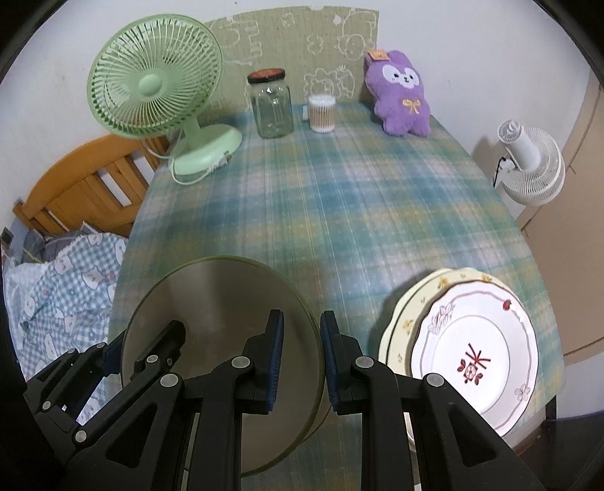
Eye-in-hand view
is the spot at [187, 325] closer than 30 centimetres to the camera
Yes.
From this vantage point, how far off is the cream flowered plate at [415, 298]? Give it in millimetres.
About 207 millimetres.
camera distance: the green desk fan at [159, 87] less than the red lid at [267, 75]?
Yes.
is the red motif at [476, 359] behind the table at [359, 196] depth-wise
No.
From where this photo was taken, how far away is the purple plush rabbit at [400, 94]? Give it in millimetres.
About 354 millimetres.
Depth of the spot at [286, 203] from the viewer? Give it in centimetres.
About 33.2 centimetres.
